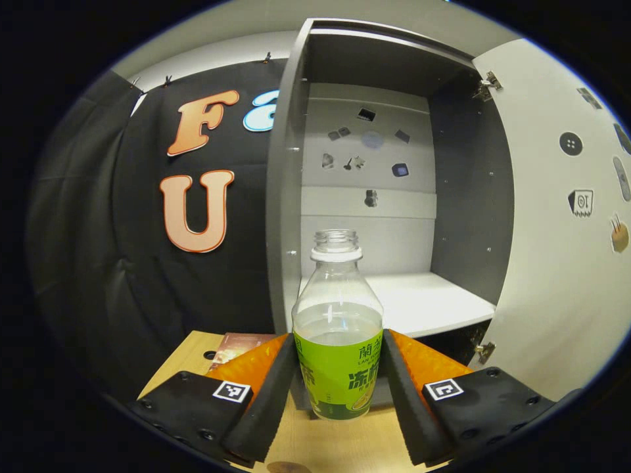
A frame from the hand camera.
**Depth estimate for pixel (373, 328), please. (Unit: centimetres)**
10.4 centimeters.

**What's the depth of the brown flat mat at (238, 343) in this frame (centimetres)?**
48.4 centimeters.

**So how far away from us is pixel (447, 381) in this picture (centimetres)?**
5.4 centimeters.

